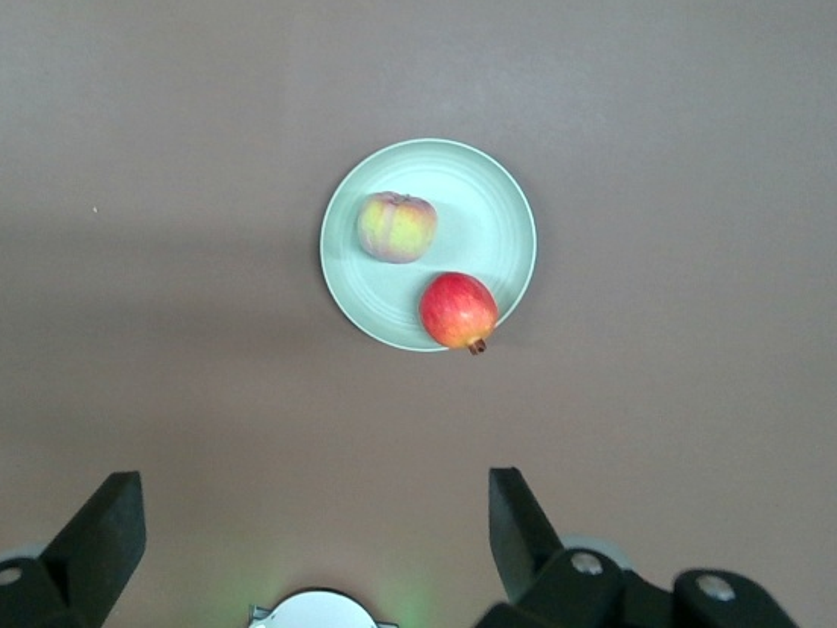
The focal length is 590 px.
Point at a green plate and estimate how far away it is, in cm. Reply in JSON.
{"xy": [484, 232], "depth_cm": 62.5}
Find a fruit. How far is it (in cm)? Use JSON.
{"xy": [458, 308], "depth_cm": 57.5}
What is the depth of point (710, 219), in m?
0.614
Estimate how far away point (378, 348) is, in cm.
66.0
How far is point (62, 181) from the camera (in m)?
0.644
